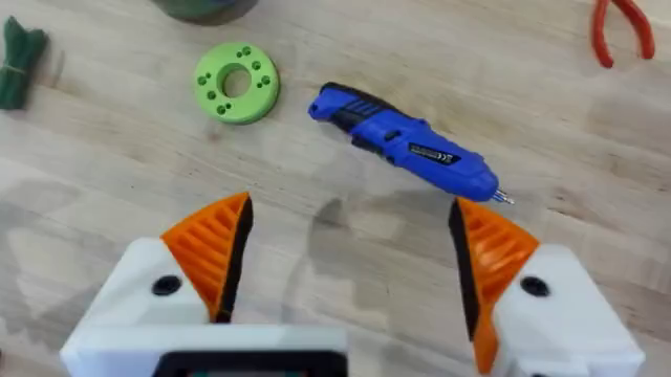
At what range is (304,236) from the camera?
415 mm

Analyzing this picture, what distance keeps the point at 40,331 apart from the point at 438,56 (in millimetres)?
534

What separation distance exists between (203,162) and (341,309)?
0.720 ft

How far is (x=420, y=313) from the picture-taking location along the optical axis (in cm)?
40.3

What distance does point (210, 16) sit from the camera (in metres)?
0.43

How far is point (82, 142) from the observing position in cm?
43.3

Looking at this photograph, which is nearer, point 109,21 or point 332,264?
point 332,264

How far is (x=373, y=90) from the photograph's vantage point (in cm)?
42.2

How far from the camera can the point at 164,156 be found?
428mm

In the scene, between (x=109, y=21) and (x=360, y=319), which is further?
(x=109, y=21)

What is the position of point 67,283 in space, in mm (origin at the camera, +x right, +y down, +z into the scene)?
(-302, 112, 424)

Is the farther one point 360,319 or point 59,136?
point 59,136

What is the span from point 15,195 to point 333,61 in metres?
0.39

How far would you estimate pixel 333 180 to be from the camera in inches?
16.42

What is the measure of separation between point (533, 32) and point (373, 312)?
0.35 m

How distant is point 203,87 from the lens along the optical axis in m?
0.41

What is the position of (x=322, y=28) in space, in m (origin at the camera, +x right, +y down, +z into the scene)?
(-0.020, -0.173, 0.429)

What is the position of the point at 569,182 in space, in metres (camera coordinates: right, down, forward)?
(0.243, 0.000, 0.405)

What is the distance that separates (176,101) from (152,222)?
139 millimetres

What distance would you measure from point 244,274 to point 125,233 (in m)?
0.14

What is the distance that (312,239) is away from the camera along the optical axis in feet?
1.36
